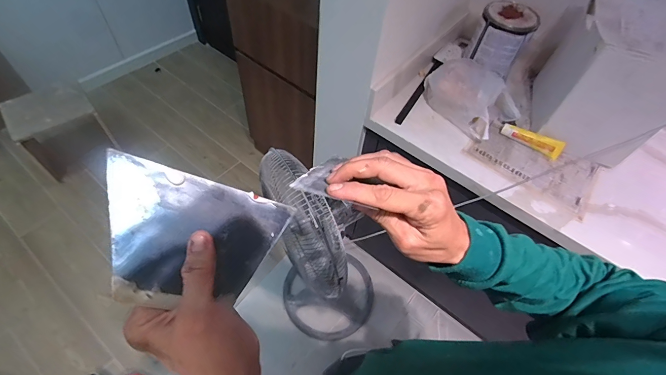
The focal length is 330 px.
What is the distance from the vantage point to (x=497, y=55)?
97.0 centimetres

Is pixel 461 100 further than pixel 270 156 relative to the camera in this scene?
Yes

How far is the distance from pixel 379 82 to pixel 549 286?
25.98 inches

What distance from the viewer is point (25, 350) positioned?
126.1 centimetres

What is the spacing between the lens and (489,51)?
0.971m

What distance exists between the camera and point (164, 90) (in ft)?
6.828

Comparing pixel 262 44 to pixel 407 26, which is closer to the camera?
pixel 407 26

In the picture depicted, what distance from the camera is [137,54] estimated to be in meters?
2.097

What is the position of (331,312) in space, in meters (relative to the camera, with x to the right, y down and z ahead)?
(-0.005, 0.526, 1.396)

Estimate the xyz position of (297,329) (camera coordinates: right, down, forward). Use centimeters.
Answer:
(-14.8, 59.9, 139.6)

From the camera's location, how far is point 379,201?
0.903 feet

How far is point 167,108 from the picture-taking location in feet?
6.544

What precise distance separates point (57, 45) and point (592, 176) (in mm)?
2494

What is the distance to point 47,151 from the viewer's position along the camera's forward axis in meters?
1.694

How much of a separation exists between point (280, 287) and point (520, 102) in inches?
46.64

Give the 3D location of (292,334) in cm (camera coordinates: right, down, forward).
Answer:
(-17.0, 61.0, 137.8)

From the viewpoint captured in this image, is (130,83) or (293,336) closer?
(293,336)

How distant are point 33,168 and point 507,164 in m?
2.153

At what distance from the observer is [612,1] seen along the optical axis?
2.855ft

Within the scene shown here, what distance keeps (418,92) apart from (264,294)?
3.415ft

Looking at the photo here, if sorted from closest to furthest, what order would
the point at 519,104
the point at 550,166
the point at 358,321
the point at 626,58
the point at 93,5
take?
the point at 626,58
the point at 550,166
the point at 519,104
the point at 358,321
the point at 93,5

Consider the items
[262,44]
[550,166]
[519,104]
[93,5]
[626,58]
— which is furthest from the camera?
[93,5]

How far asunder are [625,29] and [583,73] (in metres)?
0.120
